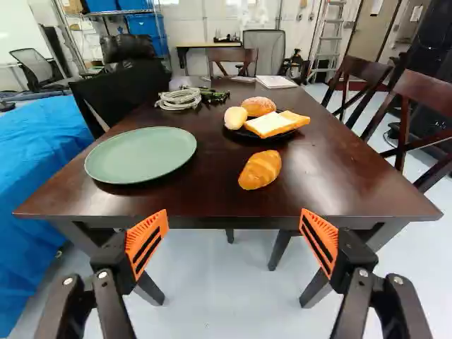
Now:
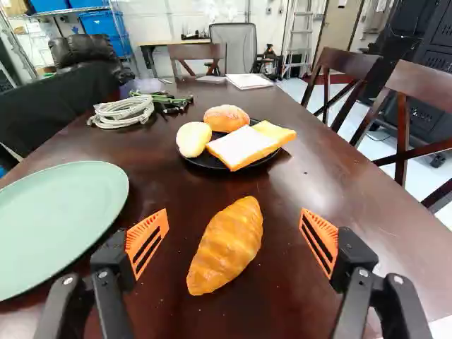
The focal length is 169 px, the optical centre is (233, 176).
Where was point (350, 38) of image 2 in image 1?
[381, 46]
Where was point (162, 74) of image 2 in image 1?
[193, 73]
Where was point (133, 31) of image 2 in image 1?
[171, 33]
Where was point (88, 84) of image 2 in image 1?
[149, 77]
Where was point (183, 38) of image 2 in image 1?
[215, 41]
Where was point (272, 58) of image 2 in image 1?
[299, 62]
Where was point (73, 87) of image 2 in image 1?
[139, 79]
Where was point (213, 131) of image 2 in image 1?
[248, 115]
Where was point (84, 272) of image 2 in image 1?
[178, 177]
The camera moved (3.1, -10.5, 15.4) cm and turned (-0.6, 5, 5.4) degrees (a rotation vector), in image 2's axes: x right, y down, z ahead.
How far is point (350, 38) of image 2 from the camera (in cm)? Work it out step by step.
Same point in image 1: (381, 46)
Lens distortion: too large to triangulate
Depth by eye ≈ 425.1 cm
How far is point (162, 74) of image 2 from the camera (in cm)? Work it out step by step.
Same point in image 1: (193, 73)
Lens distortion: small
Without the rotation = (193, 73) rotated by (0.6, -5, -5.4) degrees = (167, 73)
Parallax in x = 167 − 162 = 5 px, too small to triangulate
Depth by eye ≈ 358.5 cm
